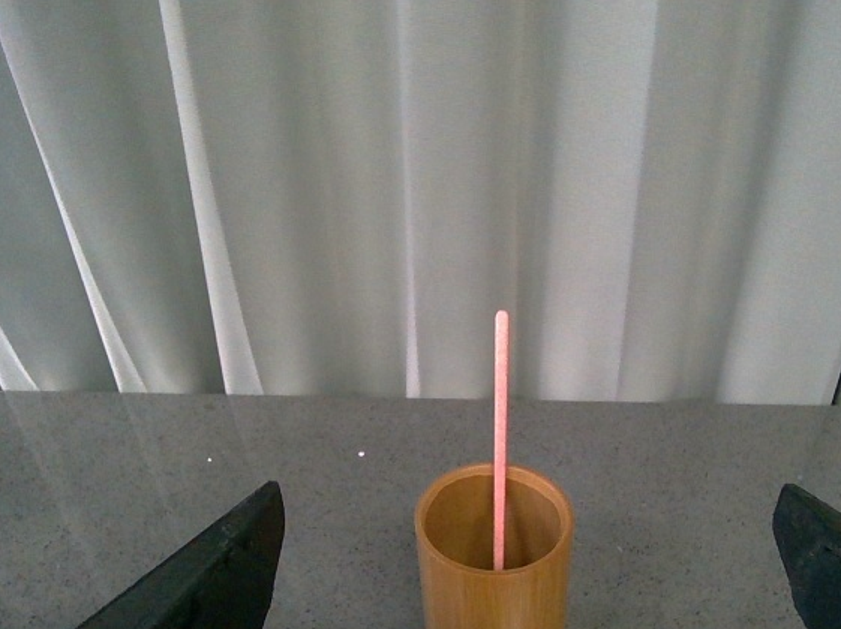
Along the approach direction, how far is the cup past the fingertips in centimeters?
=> 11.7
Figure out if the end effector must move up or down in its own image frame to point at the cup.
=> down
